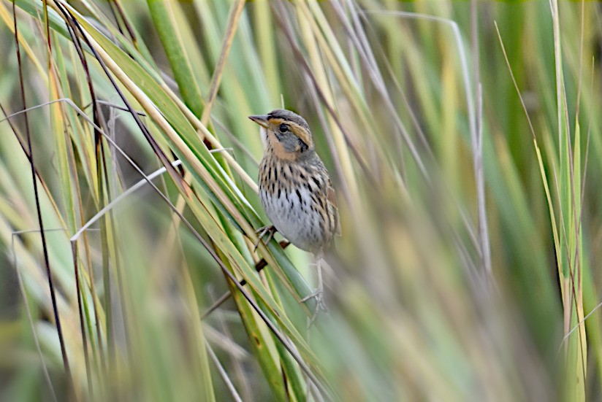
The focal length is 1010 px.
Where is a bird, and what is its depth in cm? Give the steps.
Location: (296, 189)
Edge pixels: (277, 109), (324, 308)
Span in the image = sqrt((324 - 277)^2 + (308 - 109)^2) = 204 px
Physical span: about 9.1 cm
Depth = focal length * physical span / span in the image = 1010 * 9.1 / 204 = 45.1 cm
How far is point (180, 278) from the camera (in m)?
0.44
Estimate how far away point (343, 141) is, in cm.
45.9
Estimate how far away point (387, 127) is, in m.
0.47
